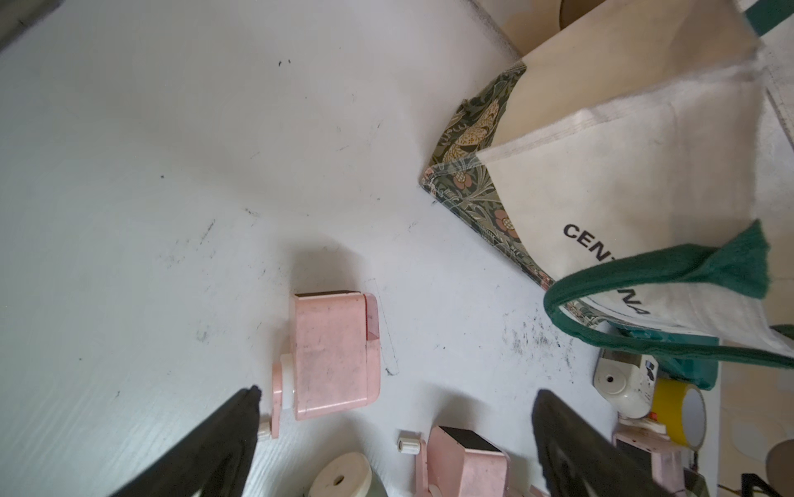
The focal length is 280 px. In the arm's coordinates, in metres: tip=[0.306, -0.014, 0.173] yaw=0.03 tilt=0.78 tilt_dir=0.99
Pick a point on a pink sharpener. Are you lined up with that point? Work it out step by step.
Pink sharpener: at (335, 356)
Going straight down, the gripper lands at: (317, 348)
Gap right in the image ≈ 0.012 m
Gap up in the image ≈ -0.006 m
Image right, in the arm's axes = (cos(yaw), sin(yaw)) = (cos(0.03), sin(0.03)) = (1.000, 0.030)
Image up, in the arm's axes = (-sin(yaw), cos(yaw)) = (-0.030, 1.000)
Move = gap right · image right + gap up · image up = 0.012 · (1.000, 0.030) + (-0.006) · (-0.030, 1.000) = (0.012, -0.006) m
New position = tip + move = (0.306, -0.014) + (0.012, -0.006) = (0.318, -0.020) m
Length of the move = √(0.012² + (-0.006)²) = 0.013 m
Lined up (within 0.02 m)? 0.013 < 0.02, so yes
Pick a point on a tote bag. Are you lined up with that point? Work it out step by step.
Tote bag: at (622, 193)
Going straight down, the gripper lands at: (317, 348)
Gap right in the image ≈ 0.150 m
Gap up in the image ≈ 0.090 m
Image right, in the arm's axes = (cos(yaw), sin(yaw)) = (cos(0.03), sin(0.03)) = (1.000, 0.030)
Image up, in the arm's axes = (-sin(yaw), cos(yaw)) = (-0.030, 1.000)
Move = gap right · image right + gap up · image up = 0.150 · (1.000, 0.030) + 0.090 · (-0.030, 1.000) = (0.147, 0.095) m
New position = tip + move = (0.306, -0.014) + (0.147, 0.095) = (0.453, 0.081) m
Length of the move = √(0.147² + 0.095²) = 0.175 m
Lined up (within 0.02 m)? 0.175 ≥ 0.02, so no
